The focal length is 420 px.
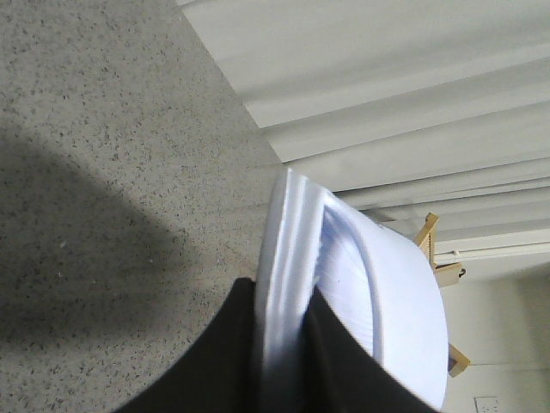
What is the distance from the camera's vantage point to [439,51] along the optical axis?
0.558m

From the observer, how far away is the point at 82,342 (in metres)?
0.258

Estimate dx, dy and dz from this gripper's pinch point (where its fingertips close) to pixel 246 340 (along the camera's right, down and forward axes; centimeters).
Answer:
(-0.5, -0.3, -3.2)

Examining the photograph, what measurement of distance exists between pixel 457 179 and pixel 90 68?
863mm

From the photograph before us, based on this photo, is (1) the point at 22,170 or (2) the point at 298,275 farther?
(1) the point at 22,170

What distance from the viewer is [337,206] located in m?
0.146

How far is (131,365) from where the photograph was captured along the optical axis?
0.974 feet

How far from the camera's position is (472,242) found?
1.380m

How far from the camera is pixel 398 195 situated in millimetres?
1038

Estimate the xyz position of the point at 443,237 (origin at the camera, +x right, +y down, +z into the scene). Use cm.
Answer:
(52.2, 14.8, 132.8)

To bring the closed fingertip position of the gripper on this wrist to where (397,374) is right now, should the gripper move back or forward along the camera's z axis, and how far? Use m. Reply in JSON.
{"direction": "forward", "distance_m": 0.037}

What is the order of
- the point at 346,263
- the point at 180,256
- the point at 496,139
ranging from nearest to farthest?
the point at 346,263 → the point at 180,256 → the point at 496,139

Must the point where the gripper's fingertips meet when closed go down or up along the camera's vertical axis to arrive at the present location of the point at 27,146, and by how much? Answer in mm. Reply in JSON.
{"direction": "up", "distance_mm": 57}

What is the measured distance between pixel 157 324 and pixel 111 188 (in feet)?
0.372

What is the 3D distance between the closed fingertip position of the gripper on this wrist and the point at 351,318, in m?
0.063

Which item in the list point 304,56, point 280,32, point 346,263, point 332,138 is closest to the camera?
point 346,263

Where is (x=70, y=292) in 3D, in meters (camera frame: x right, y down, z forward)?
(-0.122, 0.061, 0.254)

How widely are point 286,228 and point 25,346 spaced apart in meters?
0.188

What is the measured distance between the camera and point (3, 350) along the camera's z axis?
208mm

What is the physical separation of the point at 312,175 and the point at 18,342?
695 mm

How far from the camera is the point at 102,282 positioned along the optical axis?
0.282 m

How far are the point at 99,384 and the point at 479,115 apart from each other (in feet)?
2.140

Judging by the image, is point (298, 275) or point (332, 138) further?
point (332, 138)

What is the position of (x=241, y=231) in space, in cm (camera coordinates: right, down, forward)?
(-4.4, 5.4, 53.8)

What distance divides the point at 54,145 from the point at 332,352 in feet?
0.785

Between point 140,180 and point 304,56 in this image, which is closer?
point 140,180

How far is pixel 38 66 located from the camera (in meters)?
0.257
